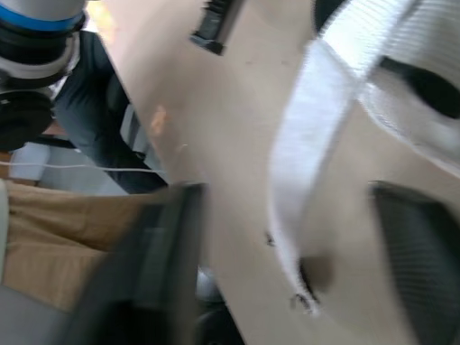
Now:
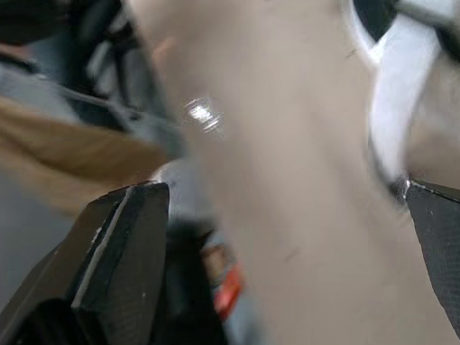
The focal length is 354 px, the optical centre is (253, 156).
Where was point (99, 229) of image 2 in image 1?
on the gripper
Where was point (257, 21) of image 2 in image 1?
[238, 74]
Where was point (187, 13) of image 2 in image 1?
[172, 80]
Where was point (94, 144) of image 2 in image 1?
[129, 213]
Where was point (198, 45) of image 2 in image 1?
[187, 111]
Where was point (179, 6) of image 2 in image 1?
[164, 74]
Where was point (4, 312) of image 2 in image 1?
on the gripper
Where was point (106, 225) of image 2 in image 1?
on the gripper
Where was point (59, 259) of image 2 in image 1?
on the gripper
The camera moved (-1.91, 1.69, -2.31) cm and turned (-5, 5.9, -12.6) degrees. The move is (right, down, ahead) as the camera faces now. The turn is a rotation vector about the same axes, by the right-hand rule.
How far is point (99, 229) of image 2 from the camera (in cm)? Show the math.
In image 1: it moves with the camera, so can't triangulate
Depth by eye ~ 6.7 cm
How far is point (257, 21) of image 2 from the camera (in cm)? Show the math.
In image 1: (238, 74)
Lens distortion: small
Without the rotation = (238, 74) rotated by (5, -5.9, 12.6) degrees = (223, 35)
Parallax in x = 223 - 257 = -34 px
Pixels from centre = 223 - 253 = -30 px
Depth = (focal length * move right - pixels from centre * move ahead) / parallax = (354 * (-1.91) - (-30) * (-2.31)) / (-34) = (-676.14 - 69.3) / (-34) = -745.44 / (-34) = 21.9 cm
